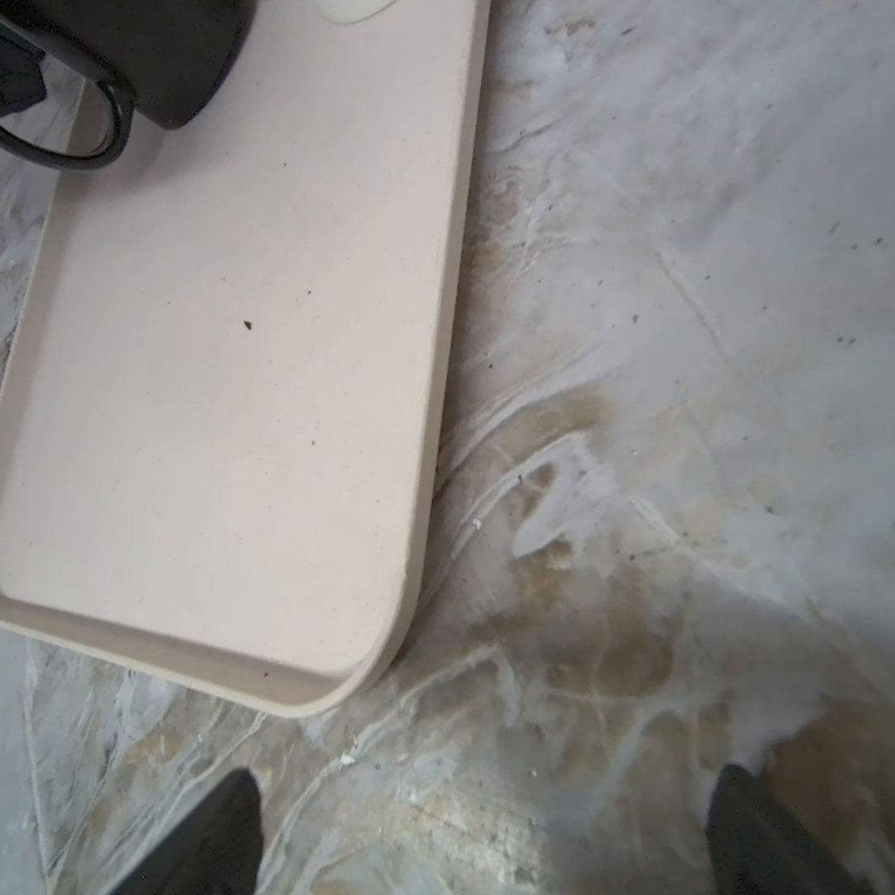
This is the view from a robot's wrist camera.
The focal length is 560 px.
Question: Let me know the depth of the beige tray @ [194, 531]. Answer in a sentence.
Answer: It's roughly 0.194 metres from the lens.

Question: What lateral offset separates the beige tray from the gripper's fingertips? Answer in a sentence.
Answer: It's 0.102 metres to the left.

